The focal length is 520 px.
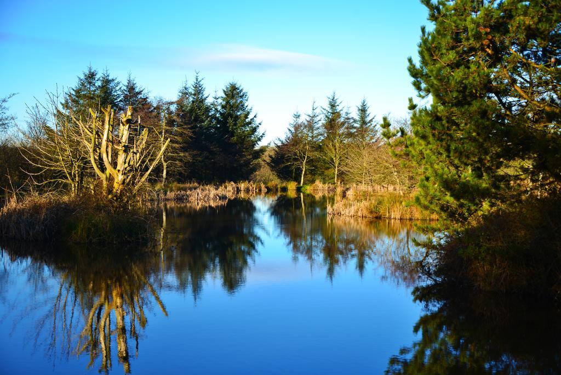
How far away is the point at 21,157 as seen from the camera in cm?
1903

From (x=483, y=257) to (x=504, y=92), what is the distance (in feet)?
9.03

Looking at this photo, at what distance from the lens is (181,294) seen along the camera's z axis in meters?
8.71

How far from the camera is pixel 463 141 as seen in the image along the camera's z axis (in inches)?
325

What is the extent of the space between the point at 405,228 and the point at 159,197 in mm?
13434

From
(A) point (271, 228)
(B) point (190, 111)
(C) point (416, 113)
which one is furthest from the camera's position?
(B) point (190, 111)

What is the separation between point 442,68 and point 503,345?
4742mm

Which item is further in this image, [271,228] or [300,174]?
[300,174]

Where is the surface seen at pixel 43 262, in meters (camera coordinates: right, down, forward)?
(-5.01, 1.58, 11.09)

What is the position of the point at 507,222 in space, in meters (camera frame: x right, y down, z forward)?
(3.49, 0.54, 8.06)

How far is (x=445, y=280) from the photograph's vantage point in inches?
370

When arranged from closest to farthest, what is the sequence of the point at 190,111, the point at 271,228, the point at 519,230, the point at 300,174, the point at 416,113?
the point at 519,230 → the point at 416,113 → the point at 271,228 → the point at 190,111 → the point at 300,174

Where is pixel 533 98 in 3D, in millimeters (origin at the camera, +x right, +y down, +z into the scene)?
(4084, -1426, 8445)

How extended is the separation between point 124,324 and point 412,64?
21.9 ft

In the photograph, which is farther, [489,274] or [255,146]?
[255,146]

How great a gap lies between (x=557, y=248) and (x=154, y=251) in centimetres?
833

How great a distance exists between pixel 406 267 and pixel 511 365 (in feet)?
17.1

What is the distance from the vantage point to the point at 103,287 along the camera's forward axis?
8961 mm

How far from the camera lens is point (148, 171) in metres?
13.7

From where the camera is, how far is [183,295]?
28.3 feet

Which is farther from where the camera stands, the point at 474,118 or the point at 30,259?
the point at 30,259

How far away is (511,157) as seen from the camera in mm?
7965

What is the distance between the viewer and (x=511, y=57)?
8508 mm
